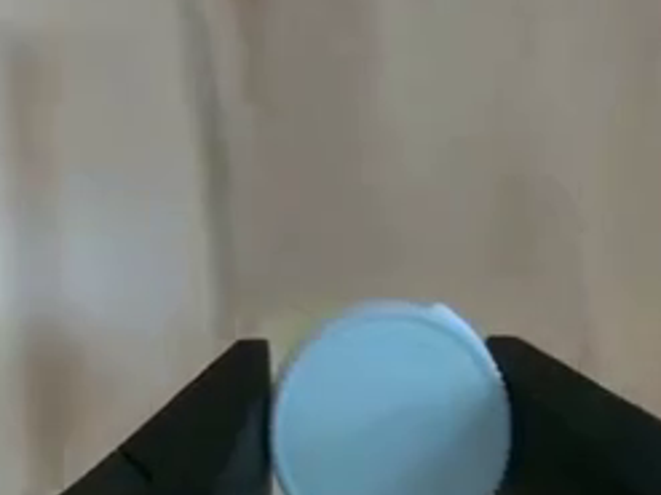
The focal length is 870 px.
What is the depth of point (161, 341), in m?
0.193
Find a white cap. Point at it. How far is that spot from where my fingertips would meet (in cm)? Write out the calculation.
Where the fingertips would meet: at (399, 388), depth ≈ 10.9 cm
White cap: at (389, 434), depth ≈ 9.1 cm
Ahead = object depth - fingertip depth = 9.1 - 10.9 = -1.8 cm
Right of the fingertips ≈ -0.3 cm
Down from the fingertips ≈ 0.2 cm
Distance = √(ahead² + right² + down²) = √((-1.8)² + (-0.3)² + 0.2²) = 1.8 cm
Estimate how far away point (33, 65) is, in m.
0.194
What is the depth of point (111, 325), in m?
0.192
